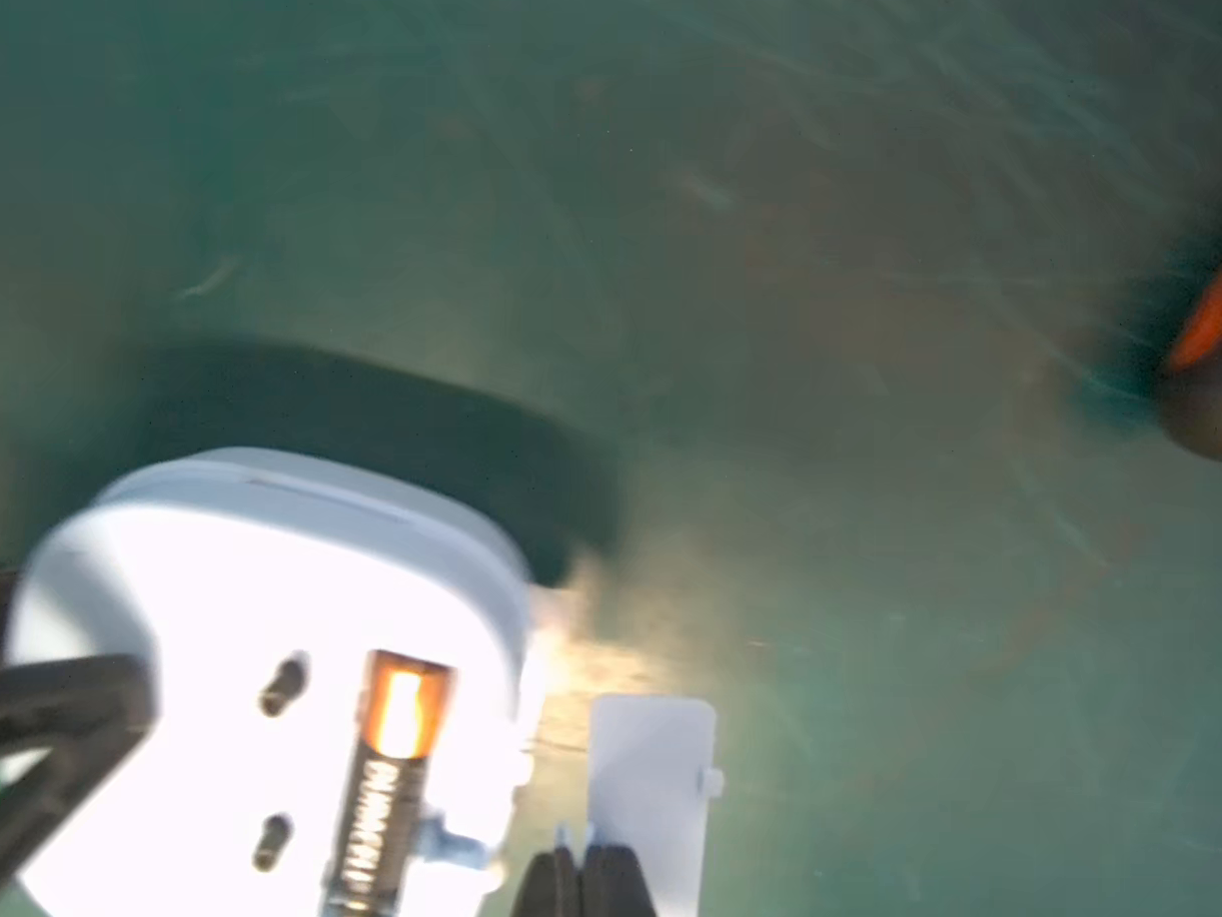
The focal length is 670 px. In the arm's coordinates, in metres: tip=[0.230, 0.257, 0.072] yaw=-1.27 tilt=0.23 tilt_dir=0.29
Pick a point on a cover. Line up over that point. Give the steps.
Cover: pixel (655, 779)
Where the gripper would land: (576, 676)
Offset right in the picture ≈ 0.009 m
Offset up in the picture ≈ 0.016 m (measured parallel to the ground, though from here the point appears below the landing spot)
Picture right, in the arm's axes = (cos(yaw), sin(yaw)) = (cos(-1.27), sin(-1.27)) = (0.296, -0.955)
Picture up, in the arm's axes = (-sin(yaw), cos(yaw)) = (0.955, 0.296)
Move = offset right × picture right + offset up × picture up = 0.009 × (0.296, -0.955) + 0.016 × (0.955, 0.296) = (0.018, -0.004) m
New position = tip + move = (0.230, 0.257) + (0.018, -0.004) = (0.248, 0.253) m
Length of the move = √(0.018² + (-0.004)²) = 0.018 m
Lined up before the move (within 0.02 m)? 0.018 < 0.02, so yes
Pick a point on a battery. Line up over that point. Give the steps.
Battery: pixel (385, 779)
Where the gripper would land: (576, 676)
Offset right in the picture ≈ -0.034 m
Offset up in the picture ≈ 0.001 m
Picture right, in the arm's axes = (cos(yaw), sin(yaw)) = (cos(-1.27), sin(-1.27)) = (0.296, -0.955)
Picture up, in the arm's axes = (-sin(yaw), cos(yaw)) = (0.955, 0.296)
Move = offset right × picture right + offset up × picture up = -0.034 × (0.296, -0.955) + 0.001 × (0.955, 0.296) = (-0.009, 0.033) m
New position = tip + move = (0.230, 0.257) + (-0.009, 0.033) = (0.221, 0.290) m
Length of the move = √((-0.009)² + 0.033²) = 0.034 m
Lined up before the move (within 0.02 m)? 0.034 ≥ 0.02, so no
